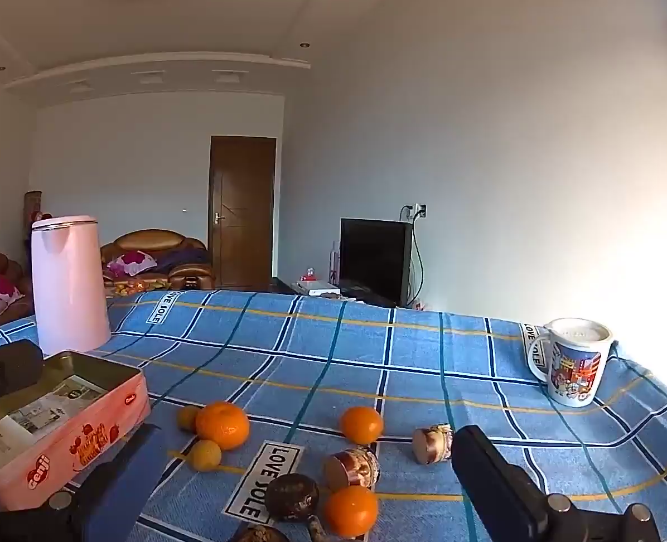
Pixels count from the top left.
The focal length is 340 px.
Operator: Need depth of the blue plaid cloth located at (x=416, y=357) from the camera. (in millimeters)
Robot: Looks like 460 mm.
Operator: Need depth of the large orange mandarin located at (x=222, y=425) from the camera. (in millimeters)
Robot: Looks like 251 mm.
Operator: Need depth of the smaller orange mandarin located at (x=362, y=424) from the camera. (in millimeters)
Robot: Looks like 278 mm.
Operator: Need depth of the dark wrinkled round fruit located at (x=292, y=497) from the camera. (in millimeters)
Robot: Looks like 186 mm.
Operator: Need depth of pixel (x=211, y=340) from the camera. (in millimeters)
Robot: Looks like 491 mm.
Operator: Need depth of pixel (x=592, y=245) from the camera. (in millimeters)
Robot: Looks like 933 mm.
